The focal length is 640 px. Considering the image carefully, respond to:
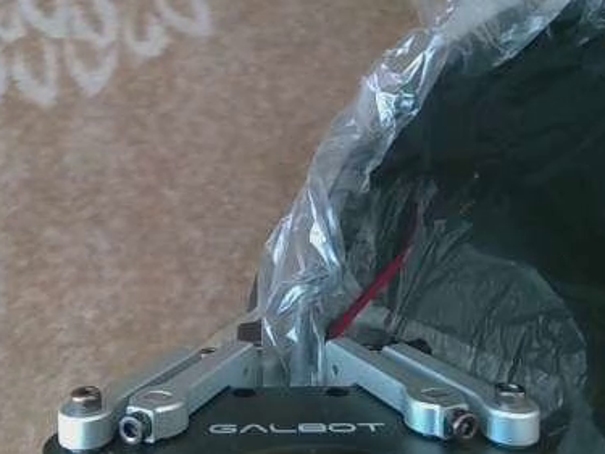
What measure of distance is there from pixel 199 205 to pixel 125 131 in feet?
0.258

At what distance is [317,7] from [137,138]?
18.7 centimetres

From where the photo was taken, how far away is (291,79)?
0.499 metres

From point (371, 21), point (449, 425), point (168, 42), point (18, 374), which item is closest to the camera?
point (449, 425)

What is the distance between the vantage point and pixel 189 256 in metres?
0.451

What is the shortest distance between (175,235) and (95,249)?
0.185 ft

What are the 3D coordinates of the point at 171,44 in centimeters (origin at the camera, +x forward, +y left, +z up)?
(48.3, 10.3, 14.3)

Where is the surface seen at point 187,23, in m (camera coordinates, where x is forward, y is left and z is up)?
(0.490, 0.091, 0.162)

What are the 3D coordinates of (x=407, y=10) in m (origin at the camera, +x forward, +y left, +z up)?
(0.538, -0.088, 0.184)

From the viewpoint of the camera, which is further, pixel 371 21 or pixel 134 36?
pixel 371 21

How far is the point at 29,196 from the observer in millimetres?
432

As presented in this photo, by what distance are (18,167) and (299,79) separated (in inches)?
8.79

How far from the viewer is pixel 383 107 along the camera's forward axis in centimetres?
18.2

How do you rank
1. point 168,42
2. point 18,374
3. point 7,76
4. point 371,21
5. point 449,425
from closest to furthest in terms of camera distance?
point 449,425, point 18,374, point 7,76, point 168,42, point 371,21

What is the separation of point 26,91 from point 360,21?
0.897ft

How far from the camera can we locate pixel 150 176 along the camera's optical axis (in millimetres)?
456

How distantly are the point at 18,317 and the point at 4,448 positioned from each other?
82mm

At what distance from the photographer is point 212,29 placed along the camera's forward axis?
494 millimetres

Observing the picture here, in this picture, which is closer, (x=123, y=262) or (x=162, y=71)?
(x=123, y=262)

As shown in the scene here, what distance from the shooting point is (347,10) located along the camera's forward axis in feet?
1.725

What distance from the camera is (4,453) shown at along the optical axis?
39.5 cm

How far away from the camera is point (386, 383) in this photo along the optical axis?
152mm
